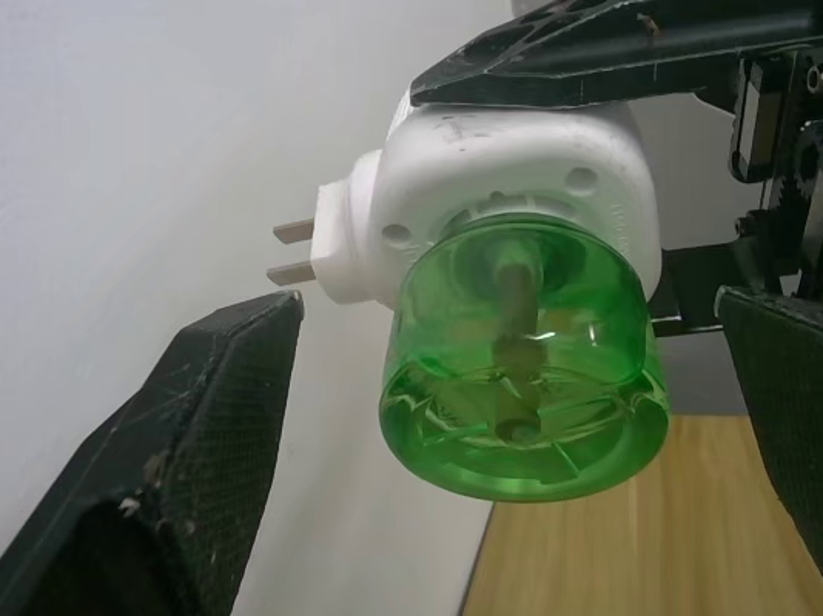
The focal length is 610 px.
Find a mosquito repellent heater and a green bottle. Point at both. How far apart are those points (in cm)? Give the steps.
Mosquito repellent heater: pixel (507, 174), depth ~ 9.5 cm
Green bottle: pixel (517, 353), depth ~ 8.6 cm
Gap across the image ~ 2.6 cm
Depth gap = 9.5 - 8.6 = 0.9 cm
Total distance = sqrt(gap across the image**2 + depth gap**2) = sqrt(2.6**2 + 0.9**2) = 2.8 cm
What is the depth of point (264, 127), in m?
0.225
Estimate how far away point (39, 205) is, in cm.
14.2
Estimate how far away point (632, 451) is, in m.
0.092
